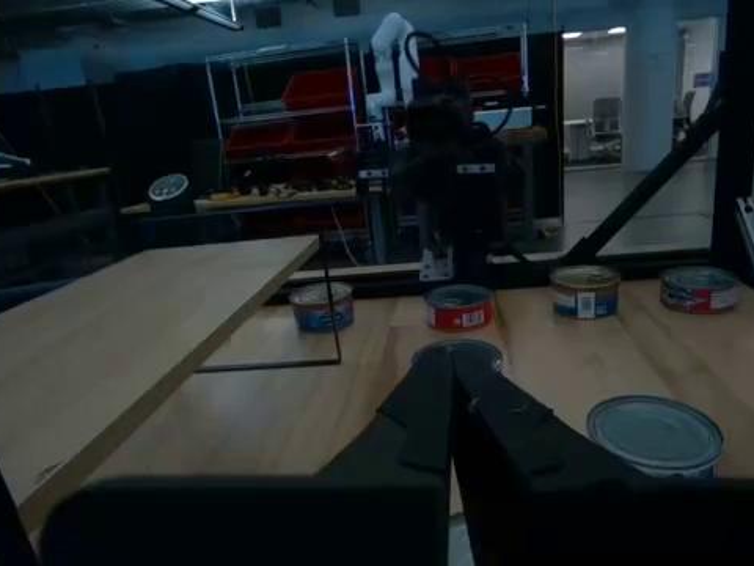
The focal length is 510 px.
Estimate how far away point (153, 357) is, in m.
0.255
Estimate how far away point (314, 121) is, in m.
3.523
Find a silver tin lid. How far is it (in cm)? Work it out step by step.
Position in the image: (646, 426)
Edge pixels: (589, 433), (720, 433)
Apparent size = 720 - 589 = 131 px
Real size: about 8.4 cm
Depth = focal length * real size / apparent size = 510 * 8.4 / 131 = 32.7 cm
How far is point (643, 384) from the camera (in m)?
0.460
